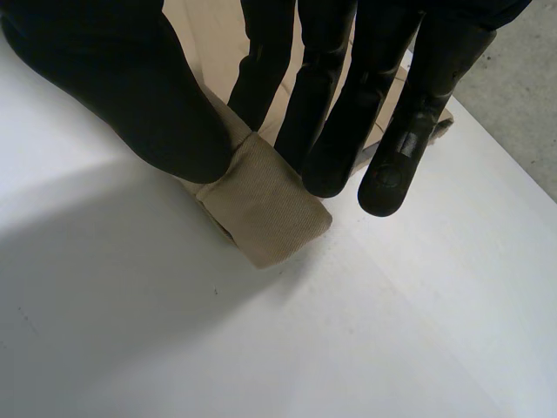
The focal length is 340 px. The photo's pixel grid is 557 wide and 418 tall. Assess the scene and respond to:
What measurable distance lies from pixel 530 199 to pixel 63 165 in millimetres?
592

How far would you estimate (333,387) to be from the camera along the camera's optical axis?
146 millimetres

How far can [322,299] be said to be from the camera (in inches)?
6.70

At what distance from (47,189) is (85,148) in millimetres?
26

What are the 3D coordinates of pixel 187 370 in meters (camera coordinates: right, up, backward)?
(-0.030, -0.057, -0.118)

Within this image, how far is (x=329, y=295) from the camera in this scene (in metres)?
0.174

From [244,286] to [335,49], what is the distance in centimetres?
10.5

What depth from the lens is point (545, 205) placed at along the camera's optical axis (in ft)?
1.777

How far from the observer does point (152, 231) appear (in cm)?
14.1

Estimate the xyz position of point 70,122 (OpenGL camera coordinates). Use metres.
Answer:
(-0.091, 0.037, -0.150)

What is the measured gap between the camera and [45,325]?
105 mm

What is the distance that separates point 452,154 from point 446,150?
10mm

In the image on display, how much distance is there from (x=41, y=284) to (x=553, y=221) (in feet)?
2.083

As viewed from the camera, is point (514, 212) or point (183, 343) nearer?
point (183, 343)

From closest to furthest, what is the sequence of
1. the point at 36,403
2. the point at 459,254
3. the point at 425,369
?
the point at 36,403, the point at 425,369, the point at 459,254

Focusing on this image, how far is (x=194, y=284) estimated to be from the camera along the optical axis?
0.451ft

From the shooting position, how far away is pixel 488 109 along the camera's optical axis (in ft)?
1.989

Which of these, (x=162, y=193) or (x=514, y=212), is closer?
(x=162, y=193)

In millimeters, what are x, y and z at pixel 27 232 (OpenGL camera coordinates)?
(-85, -9, -116)

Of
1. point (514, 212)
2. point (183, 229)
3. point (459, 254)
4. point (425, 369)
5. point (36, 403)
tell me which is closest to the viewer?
point (36, 403)

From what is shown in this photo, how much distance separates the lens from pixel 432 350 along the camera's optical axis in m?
0.196

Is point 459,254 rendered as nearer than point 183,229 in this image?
No

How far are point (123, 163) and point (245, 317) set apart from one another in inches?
3.38
